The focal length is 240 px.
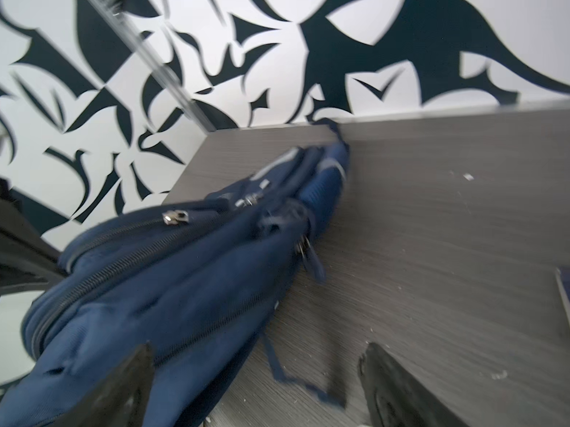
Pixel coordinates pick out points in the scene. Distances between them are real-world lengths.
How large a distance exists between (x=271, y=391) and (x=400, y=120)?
1.464ft

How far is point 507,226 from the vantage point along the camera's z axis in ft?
0.965

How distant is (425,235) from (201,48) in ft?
2.030

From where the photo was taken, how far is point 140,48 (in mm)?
668

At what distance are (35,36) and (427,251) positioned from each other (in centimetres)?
88.0

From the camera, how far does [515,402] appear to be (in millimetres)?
223

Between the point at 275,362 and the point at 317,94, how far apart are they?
484 millimetres

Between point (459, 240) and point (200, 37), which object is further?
point (200, 37)

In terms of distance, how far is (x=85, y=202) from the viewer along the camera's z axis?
2.077 ft

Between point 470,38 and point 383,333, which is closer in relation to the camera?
point 383,333

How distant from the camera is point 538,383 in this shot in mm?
224

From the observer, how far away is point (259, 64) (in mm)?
550

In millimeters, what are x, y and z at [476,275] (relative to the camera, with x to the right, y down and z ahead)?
(202, 62, 282)

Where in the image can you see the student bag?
(170, 274)

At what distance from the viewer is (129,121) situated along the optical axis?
0.684 metres

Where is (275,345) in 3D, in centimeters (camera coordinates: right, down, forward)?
(-1.5, 17.1, 33.5)

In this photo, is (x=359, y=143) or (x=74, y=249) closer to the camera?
(x=74, y=249)

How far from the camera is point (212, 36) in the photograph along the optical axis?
1.791ft
